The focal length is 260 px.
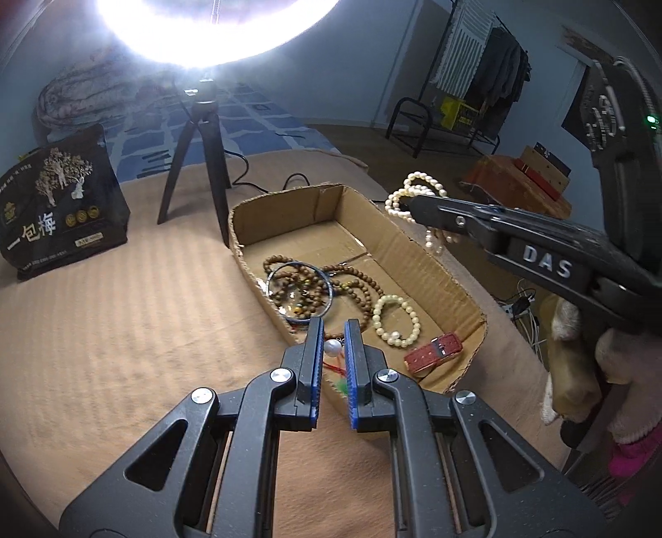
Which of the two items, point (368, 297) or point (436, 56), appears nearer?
point (368, 297)

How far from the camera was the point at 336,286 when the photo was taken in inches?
11.11

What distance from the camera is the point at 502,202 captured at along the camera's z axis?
1272 mm

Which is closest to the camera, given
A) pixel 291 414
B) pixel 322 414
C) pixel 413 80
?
pixel 291 414

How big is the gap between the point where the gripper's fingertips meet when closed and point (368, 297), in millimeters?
157

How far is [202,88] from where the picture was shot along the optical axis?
0.200 metres

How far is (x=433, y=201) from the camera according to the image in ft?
0.455

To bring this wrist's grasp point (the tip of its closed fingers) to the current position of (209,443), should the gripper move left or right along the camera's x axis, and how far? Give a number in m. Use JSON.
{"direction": "left", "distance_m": 0.034}

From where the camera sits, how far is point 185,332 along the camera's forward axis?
8.34 inches

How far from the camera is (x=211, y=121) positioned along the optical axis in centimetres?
23.0

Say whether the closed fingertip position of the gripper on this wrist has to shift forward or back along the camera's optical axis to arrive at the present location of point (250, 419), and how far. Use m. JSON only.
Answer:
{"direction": "back", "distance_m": 0.072}

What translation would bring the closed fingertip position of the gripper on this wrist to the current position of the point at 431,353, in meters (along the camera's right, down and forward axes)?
(0.085, 0.043, 0.064)

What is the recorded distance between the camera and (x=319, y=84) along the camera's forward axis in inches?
56.90

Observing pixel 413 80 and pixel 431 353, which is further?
pixel 413 80

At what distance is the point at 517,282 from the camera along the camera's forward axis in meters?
0.961

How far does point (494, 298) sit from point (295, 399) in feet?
3.322

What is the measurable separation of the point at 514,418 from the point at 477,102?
8.073 feet

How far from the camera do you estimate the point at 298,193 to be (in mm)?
304

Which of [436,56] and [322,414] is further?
[436,56]

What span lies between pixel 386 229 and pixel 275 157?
29.8cm

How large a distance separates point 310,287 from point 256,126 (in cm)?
57.0

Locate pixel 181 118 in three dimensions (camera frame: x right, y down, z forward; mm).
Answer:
(-470, -445, 601)

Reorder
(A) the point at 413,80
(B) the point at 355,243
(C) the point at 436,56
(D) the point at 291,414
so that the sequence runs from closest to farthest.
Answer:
(D) the point at 291,414, (B) the point at 355,243, (C) the point at 436,56, (A) the point at 413,80

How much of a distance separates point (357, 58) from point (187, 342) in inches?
76.61

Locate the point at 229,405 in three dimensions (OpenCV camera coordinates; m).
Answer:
(-0.033, 0.047, 0.068)

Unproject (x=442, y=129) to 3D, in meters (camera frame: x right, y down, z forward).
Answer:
(0.862, -1.027, 1.669)

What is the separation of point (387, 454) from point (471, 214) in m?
0.207
